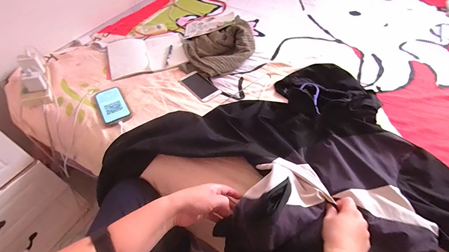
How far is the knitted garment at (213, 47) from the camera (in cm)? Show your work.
Opposite edges: (181, 67), (253, 34)
Physical size ≈ 28.5 cm
Apparent size = √((253 − 181)² + (67 − 34)²) = 79 px
Focal length ≈ 240 px
Distance = focal length × physical size / apparent size = 240 × 28.5 / 79 = 86.6 cm
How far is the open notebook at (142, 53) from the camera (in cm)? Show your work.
Opposite edges: (108, 62), (182, 47)
Physical size ≈ 28.6 cm
Apparent size = √((182 − 108)² + (62 − 47)²) = 76 px
Distance = focal length × physical size / apparent size = 240 × 28.6 / 76 = 90.3 cm
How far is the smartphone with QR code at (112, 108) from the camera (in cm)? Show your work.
Opposite edges: (106, 89), (118, 121)
Physical size ≈ 10.3 cm
Apparent size = √((118 − 106)² + (121 − 89)²) = 34 px
Distance = focal length × physical size / apparent size = 240 × 10.3 / 34 = 72.7 cm
